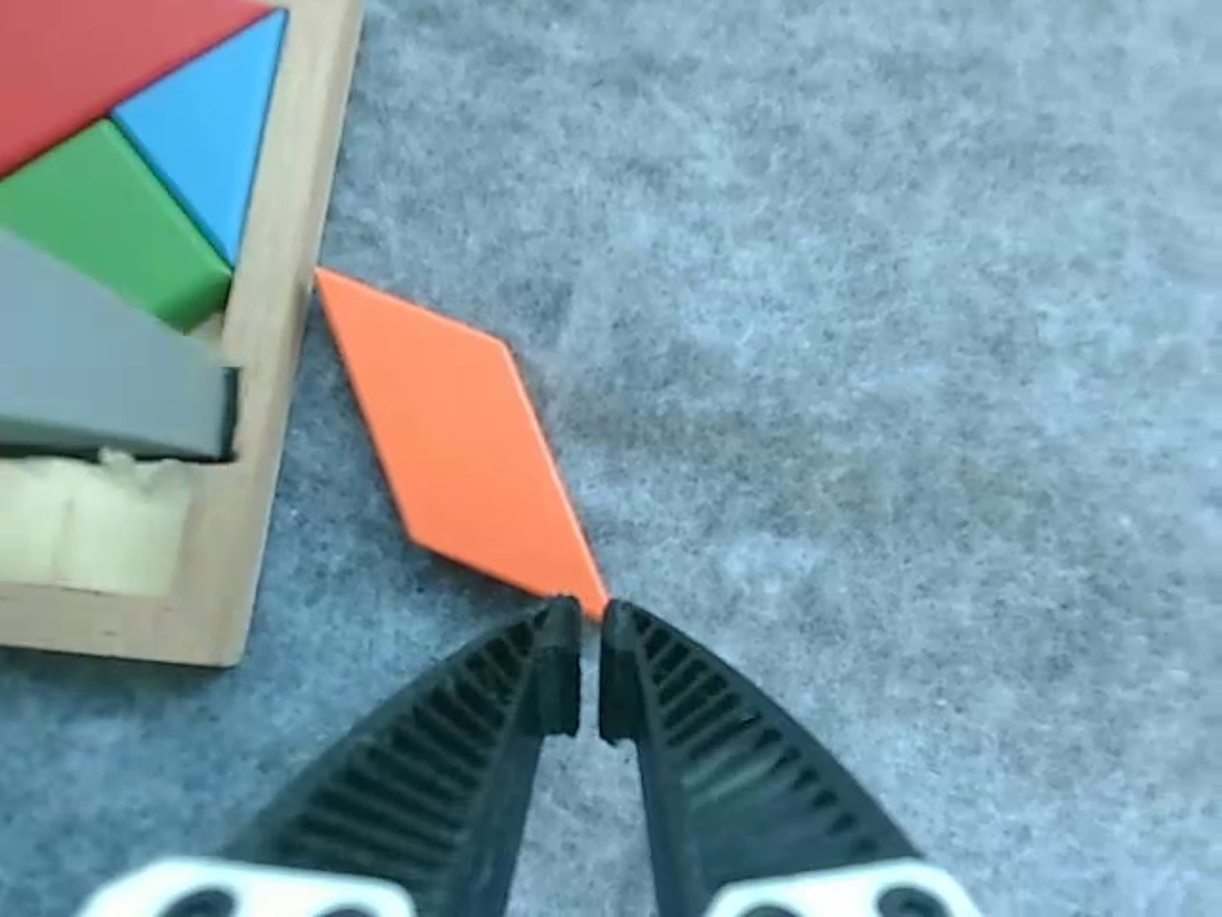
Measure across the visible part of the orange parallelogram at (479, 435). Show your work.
Physical size ~ 2.5 cm
Edge pixels: (385, 473), (536, 412)
Size in pixels = sqrt((536 - 385)**2 + (473 - 412)**2) = 163 px
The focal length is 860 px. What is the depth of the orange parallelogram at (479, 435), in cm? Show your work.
Distance = focal length * physical size / size in pixels = 860 * 2.5 / 163 = 13.2 cm
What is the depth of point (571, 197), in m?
0.156
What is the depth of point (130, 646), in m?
0.129
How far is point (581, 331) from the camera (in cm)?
15.1
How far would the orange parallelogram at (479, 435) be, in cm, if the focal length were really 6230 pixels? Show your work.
Distance = focal length * physical size / size in pixels = 6230 * 2.5 / 163 = 95.6 cm
